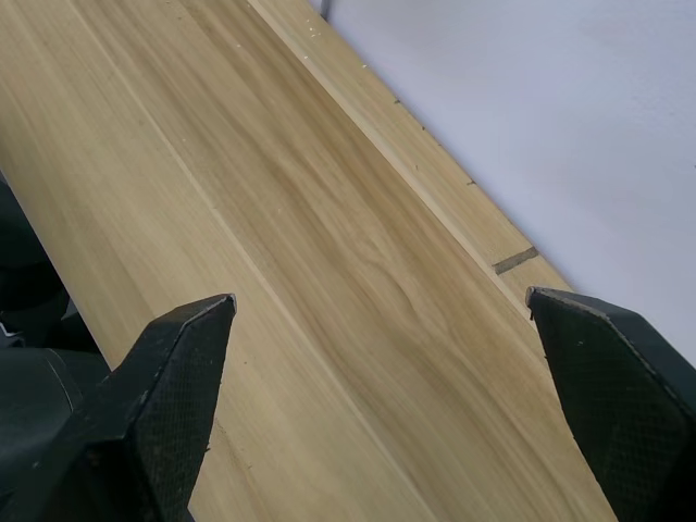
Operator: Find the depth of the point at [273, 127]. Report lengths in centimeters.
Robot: 31.5
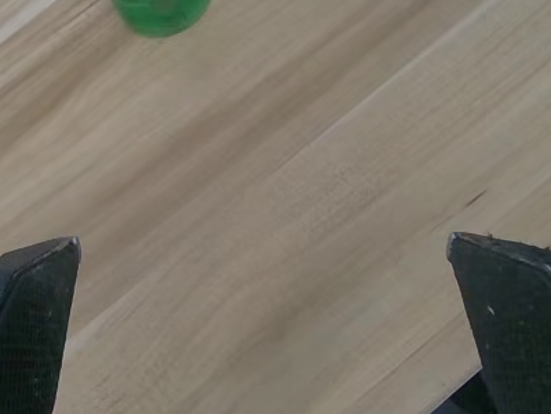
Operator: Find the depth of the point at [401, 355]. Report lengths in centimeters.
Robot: 20.0
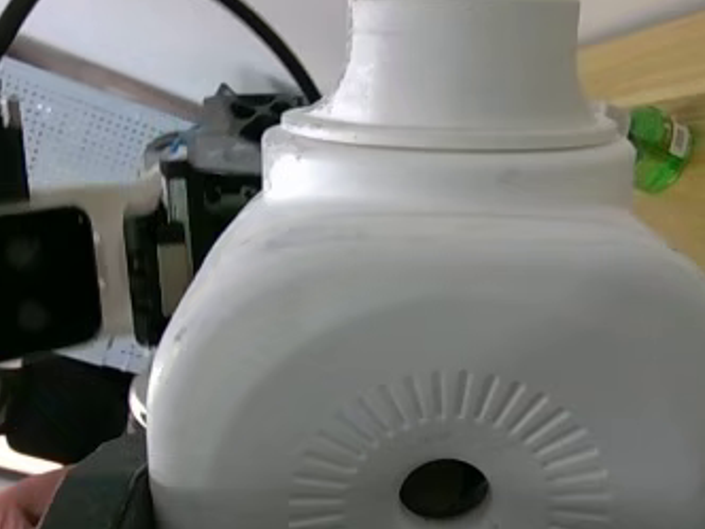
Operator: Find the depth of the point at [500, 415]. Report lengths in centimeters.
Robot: 7.1
